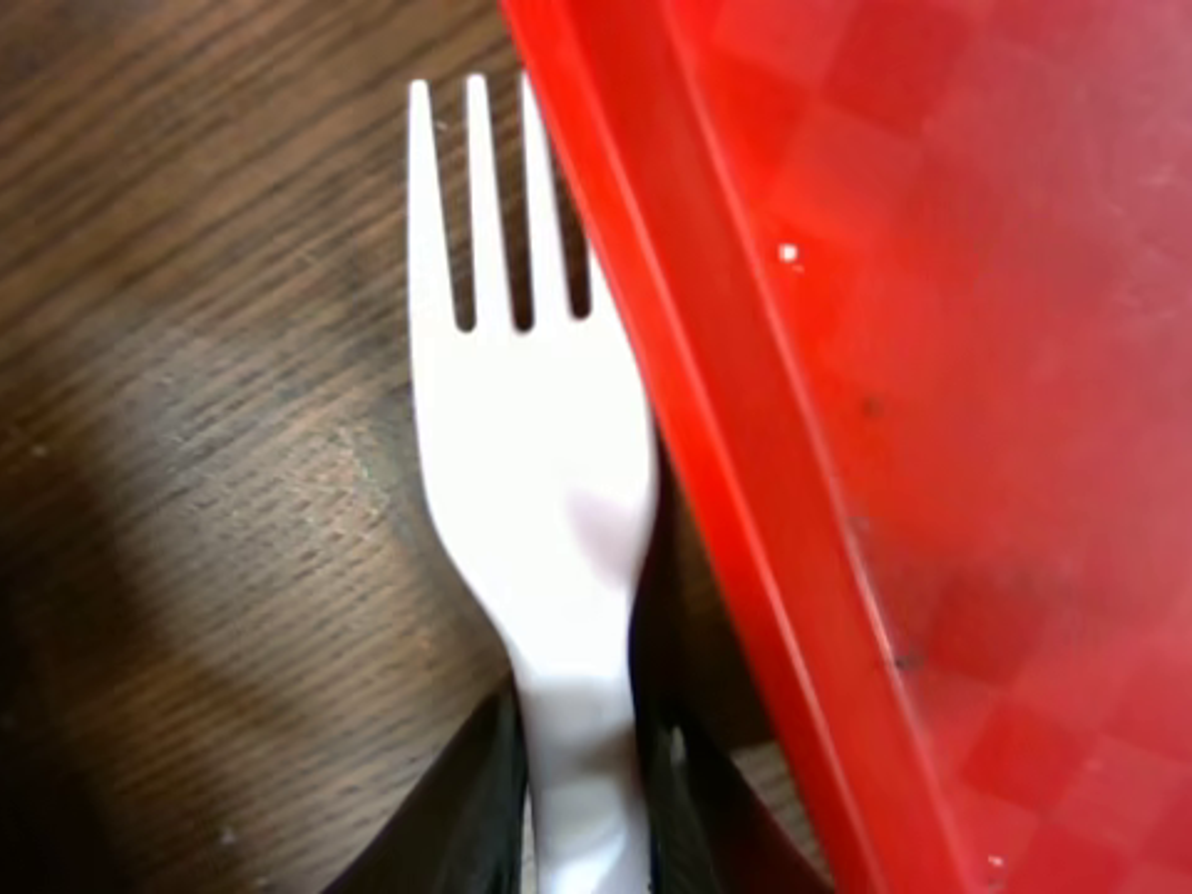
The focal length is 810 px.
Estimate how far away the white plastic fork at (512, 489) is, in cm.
8.4
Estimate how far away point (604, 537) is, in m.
0.084
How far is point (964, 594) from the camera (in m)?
0.094
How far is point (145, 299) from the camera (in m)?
0.089
